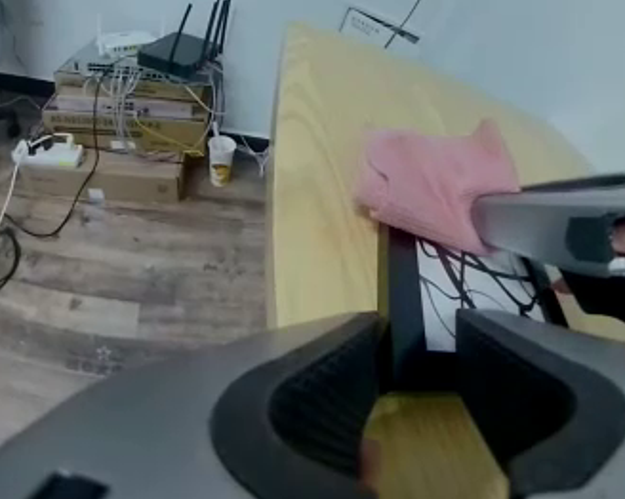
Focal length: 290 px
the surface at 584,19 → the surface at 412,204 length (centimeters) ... 71.0
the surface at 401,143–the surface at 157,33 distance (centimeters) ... 109.4
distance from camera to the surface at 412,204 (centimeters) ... 14.1
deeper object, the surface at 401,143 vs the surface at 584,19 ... surface at 584,19
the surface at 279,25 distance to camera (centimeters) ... 76.4
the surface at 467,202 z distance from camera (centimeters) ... 13.8
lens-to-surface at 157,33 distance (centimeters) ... 80.9
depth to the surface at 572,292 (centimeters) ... 12.4
